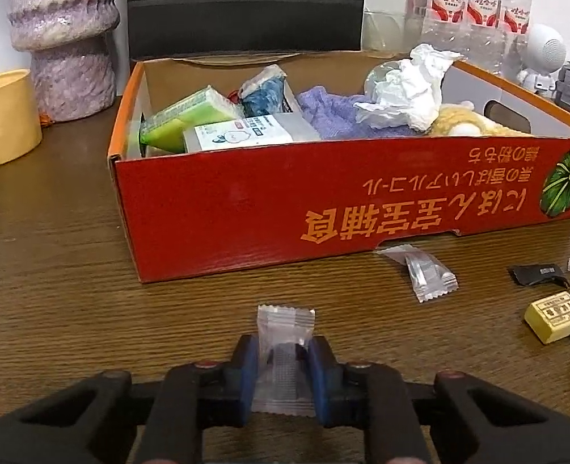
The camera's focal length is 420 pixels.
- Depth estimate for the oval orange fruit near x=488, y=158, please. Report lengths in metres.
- This image doesn't seem to have an oval orange fruit in it.
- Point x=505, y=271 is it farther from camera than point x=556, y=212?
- no
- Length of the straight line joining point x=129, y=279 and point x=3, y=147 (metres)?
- Approximately 0.25m.
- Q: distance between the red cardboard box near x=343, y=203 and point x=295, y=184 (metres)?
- That's roughly 0.03m.
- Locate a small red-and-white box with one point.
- The camera can't see the small red-and-white box from here.
